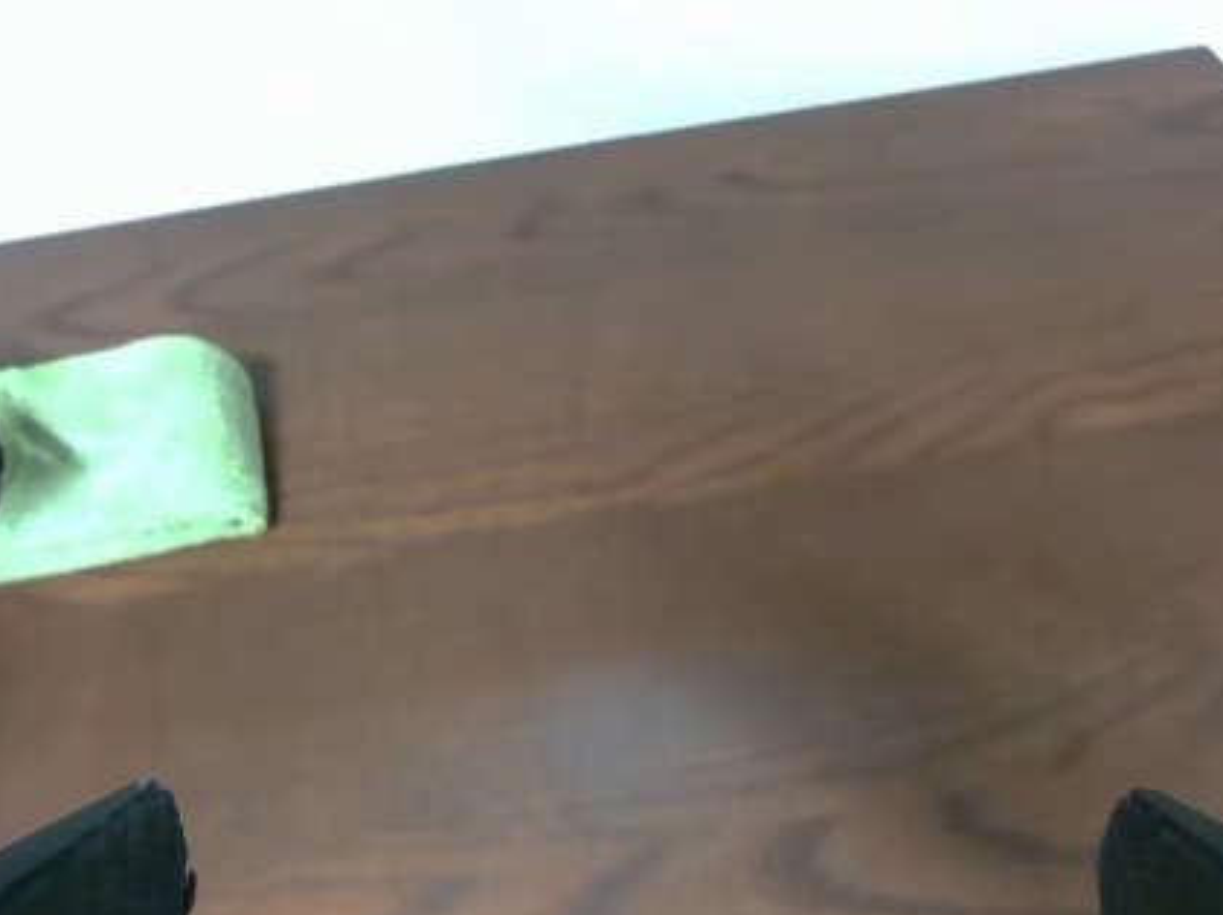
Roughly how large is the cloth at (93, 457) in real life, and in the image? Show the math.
Physical size: about 14.0 cm
Edge pixels: (0, 476), (257, 425)
Size in the image = sqrt((257 - 0)^2 + (476 - 425)^2) = 262 px
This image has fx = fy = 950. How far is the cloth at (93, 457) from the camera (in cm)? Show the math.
Distance = focal length * physical size / size in the image = 950 * 14.0 / 262 = 50.8 cm
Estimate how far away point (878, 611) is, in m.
0.461
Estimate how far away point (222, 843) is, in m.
0.419
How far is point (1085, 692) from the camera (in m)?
0.427
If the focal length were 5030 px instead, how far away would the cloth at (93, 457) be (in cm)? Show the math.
Distance = focal length * physical size / size in the image = 5030 * 14.0 / 262 = 268.8 cm
